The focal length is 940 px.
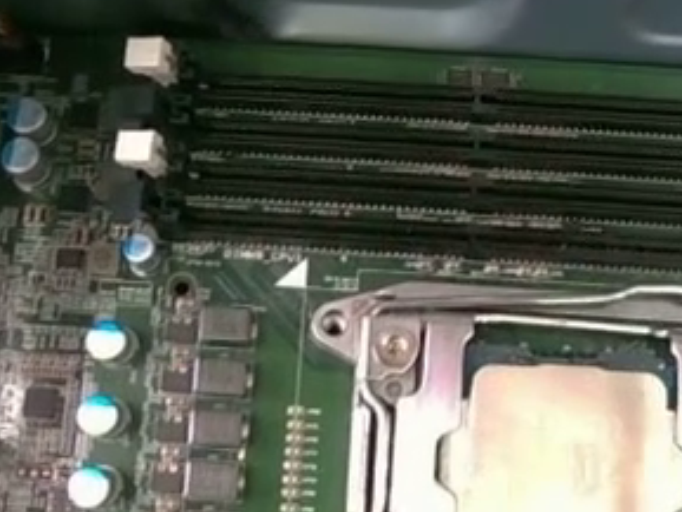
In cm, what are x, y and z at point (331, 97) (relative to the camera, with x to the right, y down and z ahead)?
(-0.2, -3.3, 20.2)

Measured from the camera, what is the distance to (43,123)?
0.644ft

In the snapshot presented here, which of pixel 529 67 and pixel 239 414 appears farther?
pixel 529 67

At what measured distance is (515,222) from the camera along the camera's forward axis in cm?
19.7

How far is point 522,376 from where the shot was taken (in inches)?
7.13

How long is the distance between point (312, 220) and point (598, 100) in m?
0.07

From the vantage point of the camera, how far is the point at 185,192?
0.20 metres

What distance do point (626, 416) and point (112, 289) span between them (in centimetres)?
10.7

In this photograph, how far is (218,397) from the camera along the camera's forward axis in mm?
184

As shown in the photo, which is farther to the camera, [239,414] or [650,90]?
[650,90]

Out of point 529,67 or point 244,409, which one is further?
point 529,67

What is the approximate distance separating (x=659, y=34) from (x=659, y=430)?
83 mm

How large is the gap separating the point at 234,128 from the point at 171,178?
0.062 ft

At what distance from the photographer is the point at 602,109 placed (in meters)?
0.20

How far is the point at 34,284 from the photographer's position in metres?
0.20

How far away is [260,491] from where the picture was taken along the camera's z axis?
18.3 cm

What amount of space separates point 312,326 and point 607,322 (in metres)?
0.06

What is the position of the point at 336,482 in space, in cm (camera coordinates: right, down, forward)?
(-0.1, 4.5, 18.3)

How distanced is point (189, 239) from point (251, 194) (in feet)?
0.05

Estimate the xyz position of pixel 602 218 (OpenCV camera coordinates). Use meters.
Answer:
(0.055, -0.008, 0.197)

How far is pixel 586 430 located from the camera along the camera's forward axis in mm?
178
